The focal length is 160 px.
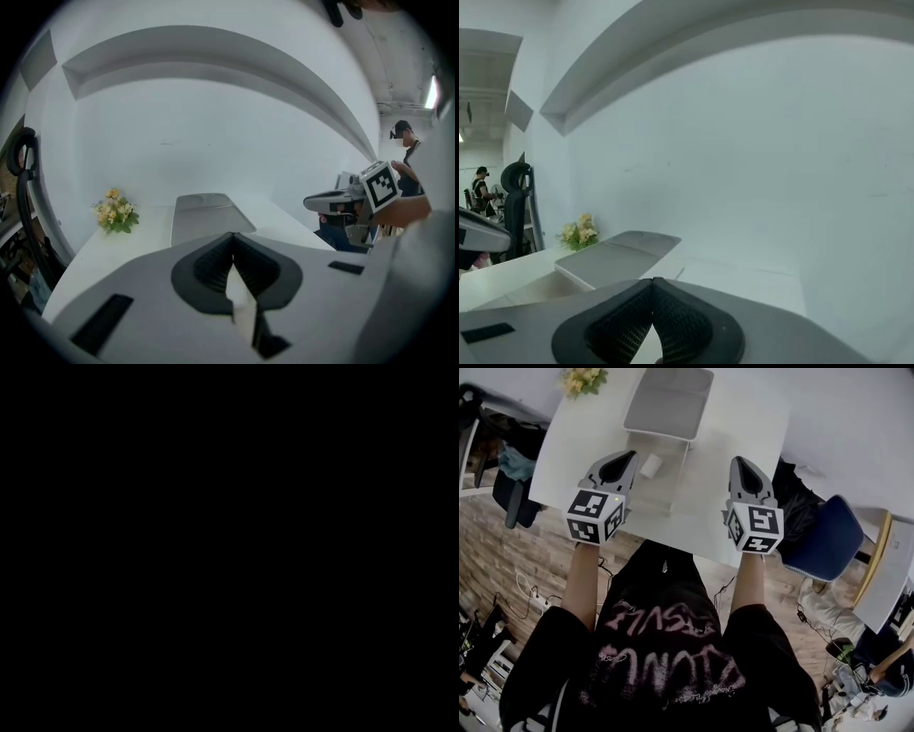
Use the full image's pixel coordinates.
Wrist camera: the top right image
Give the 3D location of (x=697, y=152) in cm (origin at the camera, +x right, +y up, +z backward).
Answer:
(3.0, 7.7, -42.2)

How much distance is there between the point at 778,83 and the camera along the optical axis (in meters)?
0.32

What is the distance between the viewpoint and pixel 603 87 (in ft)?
1.92

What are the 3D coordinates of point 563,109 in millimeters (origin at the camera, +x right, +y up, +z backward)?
(-679, 448, -704)

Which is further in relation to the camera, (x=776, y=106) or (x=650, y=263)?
(x=776, y=106)

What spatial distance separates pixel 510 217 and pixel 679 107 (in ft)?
2.80

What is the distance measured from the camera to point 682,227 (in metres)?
0.45

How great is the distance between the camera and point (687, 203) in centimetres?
44.0

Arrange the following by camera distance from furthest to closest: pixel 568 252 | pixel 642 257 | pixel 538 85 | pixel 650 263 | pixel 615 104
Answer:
pixel 538 85 > pixel 615 104 > pixel 568 252 > pixel 642 257 > pixel 650 263

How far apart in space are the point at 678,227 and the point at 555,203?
765mm

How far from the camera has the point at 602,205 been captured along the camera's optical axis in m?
0.62

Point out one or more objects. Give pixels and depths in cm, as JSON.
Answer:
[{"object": "lid", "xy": [615, 254], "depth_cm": 29.8}]

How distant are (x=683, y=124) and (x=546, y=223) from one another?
885 millimetres

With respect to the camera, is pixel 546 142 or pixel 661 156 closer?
pixel 661 156

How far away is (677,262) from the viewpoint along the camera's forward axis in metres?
0.35

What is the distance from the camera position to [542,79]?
0.62 m

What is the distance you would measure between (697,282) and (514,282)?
50.2 centimetres

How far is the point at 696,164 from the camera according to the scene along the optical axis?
0.42 m
